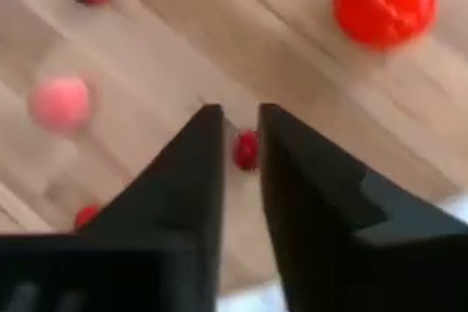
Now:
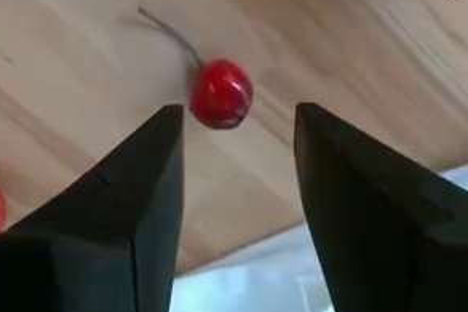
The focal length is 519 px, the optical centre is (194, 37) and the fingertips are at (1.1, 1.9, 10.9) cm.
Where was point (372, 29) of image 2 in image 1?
[351, 111]
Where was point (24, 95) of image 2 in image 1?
[128, 160]
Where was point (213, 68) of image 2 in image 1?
[246, 135]
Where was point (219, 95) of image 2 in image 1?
[251, 152]
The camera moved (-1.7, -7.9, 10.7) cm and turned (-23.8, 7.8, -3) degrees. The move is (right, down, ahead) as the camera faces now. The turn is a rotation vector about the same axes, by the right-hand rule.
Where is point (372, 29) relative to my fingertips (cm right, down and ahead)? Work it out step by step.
Same point in image 1: (351, 111)
Lens distortion: small
With the camera's turn undone = (351, 111) rotated by (23.8, -7.8, 3) degrees = (280, -101)
Parallax in y = -101 − 29 = -130 px
Pixels from centre = -101 − 37 = -138 px
Depth = (focal length × move down − pixels from centre × move ahead) / parallax = (519 × (-7.9) − (-138) × 10.7) / (-130) = (-4100.1 − (-1476.6)) / (-130) = -2623.5 / (-130) = 20.2 cm
Right of the camera = (x − centre x) × depth / focal length = (372 − 194) × 20.2 / 519 = 6.9 cm
Down from the camera = (y − centre y) × depth / focal length = (29 − 37) × 20.2 / 519 = -0.3 cm
From the fingertips = (right, down, depth) − fingertips = (6.9, -0.3, 20.2) − (1.1, 1.9, 10.9) = (5.8, -2.2, 9.3) cm
Would the fingertips close on that exact spot? no
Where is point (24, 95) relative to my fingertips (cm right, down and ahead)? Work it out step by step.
Same point in image 1: (128, 160)
Lens distortion: small
With the camera's turn undone = (128, 160) rotated by (23.8, -7.8, 3) degrees = (54, -64)
Parallax in y = -64 − 95 = -159 px
Pixels from centre = -64 − 37 = -101 px
Depth = (focal length × move down − pixels from centre × move ahead) / parallax = (519 × (-7.9) − (-101) × 10.7) / (-159) = (-4100.1 − (-1080.7)) / (-159) = -3019.4 / (-159) = 19.0 cm
Right of the camera = (x − centre x) × depth / focal length = (24 − 194) × 19.0 / 519 = -6.2 cm
Down from the camera = (y − centre y) × depth / focal length = (95 − 37) × 19.0 / 519 = 2.1 cm
From the fingertips = (right, down, depth) − fingertips = (-6.2, 2.1, 19.0) − (1.1, 1.9, 10.9) = (-7.3, 0.2, 8.1) cm
Would the fingertips close on that exact spot? no
